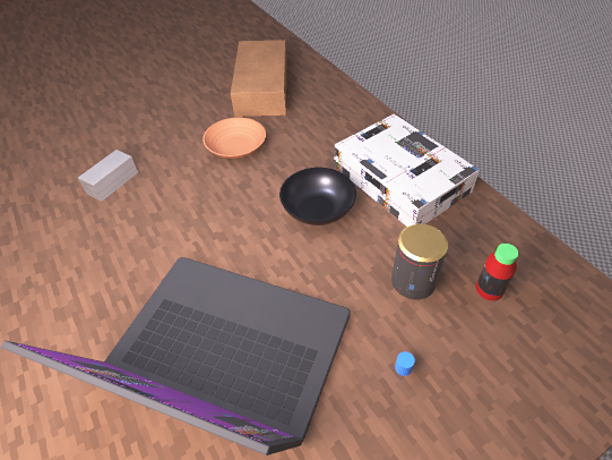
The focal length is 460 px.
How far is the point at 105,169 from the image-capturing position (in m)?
0.908

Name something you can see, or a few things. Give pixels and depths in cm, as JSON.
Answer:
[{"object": "laptop", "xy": [220, 356], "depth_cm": 67.8}, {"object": "can", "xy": [419, 261], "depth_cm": 66.0}, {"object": "bottle", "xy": [498, 272], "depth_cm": 68.2}, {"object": "box", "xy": [259, 78], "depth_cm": 107.3}]

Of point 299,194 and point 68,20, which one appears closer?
point 299,194

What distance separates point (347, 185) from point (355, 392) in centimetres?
39.0

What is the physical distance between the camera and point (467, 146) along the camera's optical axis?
78.74 inches

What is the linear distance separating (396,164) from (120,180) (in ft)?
1.800

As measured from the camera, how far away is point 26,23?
1.437 metres

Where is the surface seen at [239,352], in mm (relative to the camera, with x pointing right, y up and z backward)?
(-98, -180, -679)

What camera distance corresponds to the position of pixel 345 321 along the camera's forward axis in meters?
0.707

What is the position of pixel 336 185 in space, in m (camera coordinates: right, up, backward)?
(0.060, 0.088, -0.895)

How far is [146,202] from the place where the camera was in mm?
909

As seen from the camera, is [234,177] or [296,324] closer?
[296,324]

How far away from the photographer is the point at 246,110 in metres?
1.072

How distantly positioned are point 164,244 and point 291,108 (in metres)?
0.468

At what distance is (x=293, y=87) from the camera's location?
3.807ft

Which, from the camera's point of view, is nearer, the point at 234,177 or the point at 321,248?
the point at 321,248

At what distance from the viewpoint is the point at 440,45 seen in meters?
2.592

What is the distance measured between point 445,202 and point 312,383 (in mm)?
414
